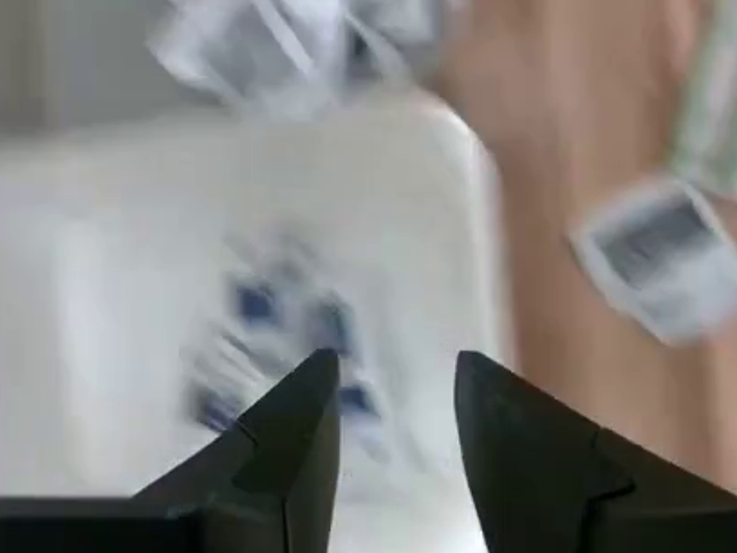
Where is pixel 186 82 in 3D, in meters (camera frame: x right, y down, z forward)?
(-0.077, -0.082, 0.246)

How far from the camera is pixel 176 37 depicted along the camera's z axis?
0.227 metres

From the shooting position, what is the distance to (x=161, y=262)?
0.249 meters

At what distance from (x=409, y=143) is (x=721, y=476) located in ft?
0.549

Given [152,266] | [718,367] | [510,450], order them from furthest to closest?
[152,266] → [718,367] → [510,450]

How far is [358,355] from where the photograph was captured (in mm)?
228

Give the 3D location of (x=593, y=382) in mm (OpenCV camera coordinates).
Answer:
(85, 40, 223)

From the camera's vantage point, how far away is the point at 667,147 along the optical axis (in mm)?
220

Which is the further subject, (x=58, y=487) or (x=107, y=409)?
(x=107, y=409)

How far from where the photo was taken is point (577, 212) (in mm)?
225

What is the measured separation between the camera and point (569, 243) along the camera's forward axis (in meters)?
0.225

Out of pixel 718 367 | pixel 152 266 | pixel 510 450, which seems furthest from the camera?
pixel 152 266

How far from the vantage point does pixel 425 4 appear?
8.91 inches

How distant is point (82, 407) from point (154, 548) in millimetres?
247

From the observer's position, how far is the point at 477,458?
92 millimetres

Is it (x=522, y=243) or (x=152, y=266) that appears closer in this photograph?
(x=522, y=243)

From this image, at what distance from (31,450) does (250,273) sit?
109 mm

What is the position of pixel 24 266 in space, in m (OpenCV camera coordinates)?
(-0.140, -0.004, 0.234)

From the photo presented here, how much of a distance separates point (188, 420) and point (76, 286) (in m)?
0.078

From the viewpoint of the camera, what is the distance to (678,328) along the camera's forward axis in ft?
0.711

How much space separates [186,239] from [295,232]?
0.049 metres

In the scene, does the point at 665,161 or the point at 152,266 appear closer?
the point at 665,161

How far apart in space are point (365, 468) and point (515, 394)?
15.4 centimetres
